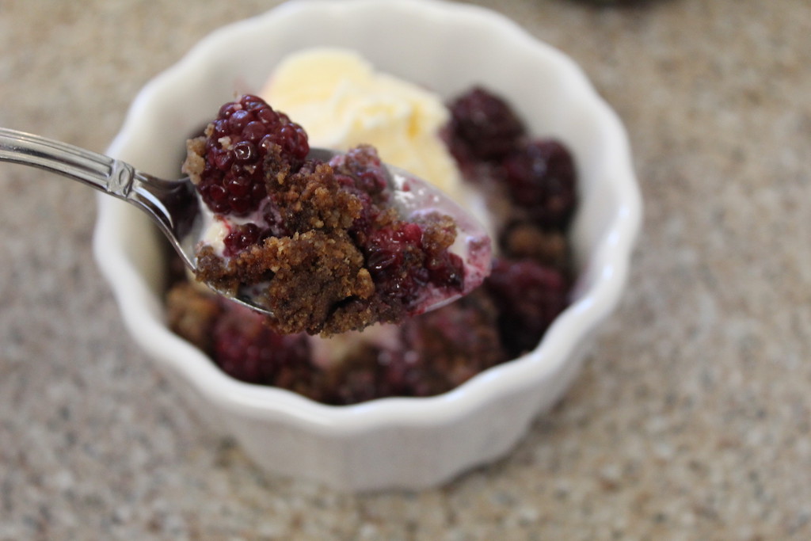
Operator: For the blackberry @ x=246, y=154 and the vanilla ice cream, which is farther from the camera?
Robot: the vanilla ice cream
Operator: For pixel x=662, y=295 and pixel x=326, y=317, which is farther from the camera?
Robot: pixel x=662, y=295
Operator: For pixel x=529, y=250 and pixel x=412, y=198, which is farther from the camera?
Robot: pixel x=529, y=250
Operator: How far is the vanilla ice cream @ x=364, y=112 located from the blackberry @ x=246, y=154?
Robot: 2.1 in
